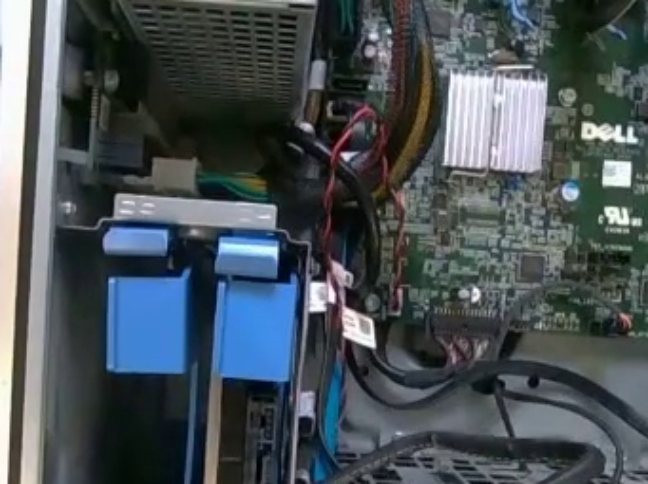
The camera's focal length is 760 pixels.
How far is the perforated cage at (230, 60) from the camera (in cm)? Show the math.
Actual span: about 4.9 cm
Endpoints: (150, 54), (304, 66)
Apparent span = sqrt((304 - 150)^2 + (66 - 54)^2) = 154 px
Depth = focal length * actual span / apparent span = 760 * 4.9 / 154 = 24.2 cm
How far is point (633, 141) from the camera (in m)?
0.340
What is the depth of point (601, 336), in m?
0.355
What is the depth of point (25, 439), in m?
0.196
